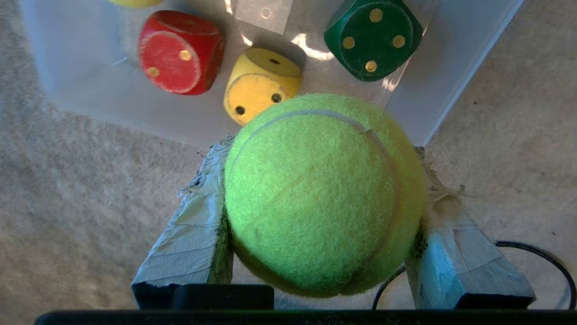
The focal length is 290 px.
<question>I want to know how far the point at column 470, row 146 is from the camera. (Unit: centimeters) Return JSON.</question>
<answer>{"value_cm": 27.7}</answer>
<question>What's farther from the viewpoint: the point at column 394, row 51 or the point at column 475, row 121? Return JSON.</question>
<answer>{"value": "point at column 475, row 121"}</answer>
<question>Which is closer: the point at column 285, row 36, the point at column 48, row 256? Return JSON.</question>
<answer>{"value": "point at column 285, row 36"}</answer>
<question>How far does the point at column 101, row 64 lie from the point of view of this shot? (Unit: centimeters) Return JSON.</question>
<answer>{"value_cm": 26.5}</answer>
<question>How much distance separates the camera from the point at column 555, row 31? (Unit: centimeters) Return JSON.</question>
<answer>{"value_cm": 21.7}</answer>
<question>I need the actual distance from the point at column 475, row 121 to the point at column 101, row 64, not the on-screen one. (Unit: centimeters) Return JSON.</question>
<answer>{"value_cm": 34.9}</answer>
